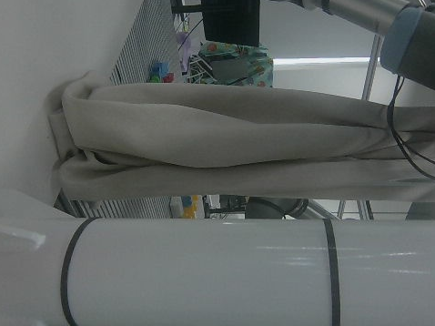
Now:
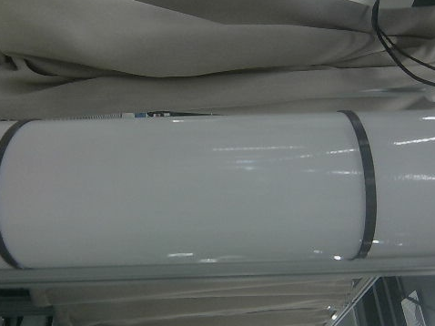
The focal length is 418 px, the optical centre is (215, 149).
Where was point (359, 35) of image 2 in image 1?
[375, 132]
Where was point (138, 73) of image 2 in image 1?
[181, 164]
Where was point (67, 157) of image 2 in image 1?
[117, 249]
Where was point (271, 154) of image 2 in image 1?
[261, 254]
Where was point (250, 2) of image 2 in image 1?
[277, 104]
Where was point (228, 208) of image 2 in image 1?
[228, 294]
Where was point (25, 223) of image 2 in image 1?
[86, 296]
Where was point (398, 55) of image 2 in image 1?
[408, 151]
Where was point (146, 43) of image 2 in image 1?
[189, 140]
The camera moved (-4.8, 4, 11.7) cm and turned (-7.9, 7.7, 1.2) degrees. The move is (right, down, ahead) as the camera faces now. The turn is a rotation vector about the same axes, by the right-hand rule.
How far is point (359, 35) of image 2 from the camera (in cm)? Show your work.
Match in image 1: (375, 132)
Lens distortion: small
Without the rotation = (375, 132) rotated by (7.9, -7.7, -1.2) degrees = (314, 73)
Shift in x = 314 - 359 = -45 px
Pixels from centre = 314 - 215 = 99 px
Depth = (focal length * move right - pixels from centre * move ahead) / shift = (418 * (-4.8) - 99 * 11.7) / (-45) = (-2006.4 - 1158.3) / (-45) = -3164.7 / (-45) = 70.3 cm
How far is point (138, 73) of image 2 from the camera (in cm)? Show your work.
Match in image 1: (181, 164)
Lens distortion: small
Without the rotation = (181, 164) rotated by (7.9, -7.7, -1.2) degrees = (123, 107)
Shift in y = 107 - 73 = 34 px
Pixels from centre = 107 - 149 = -42 px
Depth = (focal length * move down - pixels from centre * move ahead) / shift = (418 * 4 - (-42) * 11.7) / 34 = (1672 - (-491.4)) / 34 = 2163.4 / 34 = 63.6 cm
